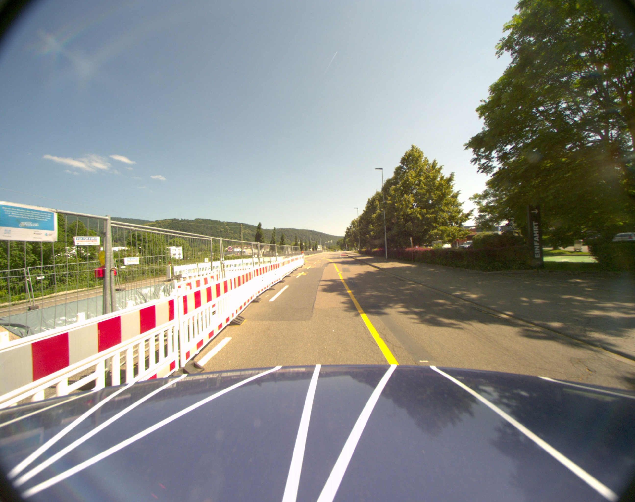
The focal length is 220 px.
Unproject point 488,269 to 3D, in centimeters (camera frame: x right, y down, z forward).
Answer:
(773, 71, 1013)

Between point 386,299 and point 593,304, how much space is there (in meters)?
4.88

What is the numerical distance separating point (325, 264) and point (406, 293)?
15.4 m

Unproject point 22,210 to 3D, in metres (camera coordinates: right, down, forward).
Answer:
(-91.70, -13.17, 69.01)

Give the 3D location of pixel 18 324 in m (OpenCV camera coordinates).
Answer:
(-12.59, 2.97, 9.36)

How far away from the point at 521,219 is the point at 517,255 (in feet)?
16.9

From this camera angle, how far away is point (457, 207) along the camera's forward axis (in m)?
23.1

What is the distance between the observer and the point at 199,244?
16.1 ft

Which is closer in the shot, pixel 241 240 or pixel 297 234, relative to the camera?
pixel 241 240

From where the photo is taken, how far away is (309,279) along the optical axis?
12729mm

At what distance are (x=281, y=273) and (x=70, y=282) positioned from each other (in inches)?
660

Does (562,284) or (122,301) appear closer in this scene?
(562,284)

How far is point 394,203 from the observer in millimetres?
21607

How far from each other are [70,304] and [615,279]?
23.6 m

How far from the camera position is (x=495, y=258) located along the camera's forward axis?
9.90m

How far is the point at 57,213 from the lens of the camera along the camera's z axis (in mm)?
73880

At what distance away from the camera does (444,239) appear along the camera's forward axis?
19.7 m

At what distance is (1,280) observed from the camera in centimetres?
1394

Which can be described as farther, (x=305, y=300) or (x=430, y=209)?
(x=430, y=209)

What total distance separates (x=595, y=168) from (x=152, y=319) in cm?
1152

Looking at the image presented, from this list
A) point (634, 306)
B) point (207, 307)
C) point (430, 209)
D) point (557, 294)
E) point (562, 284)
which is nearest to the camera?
point (207, 307)

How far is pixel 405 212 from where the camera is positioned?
20.2 m

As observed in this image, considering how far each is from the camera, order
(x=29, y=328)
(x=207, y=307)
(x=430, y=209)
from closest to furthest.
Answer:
(x=207, y=307) → (x=29, y=328) → (x=430, y=209)
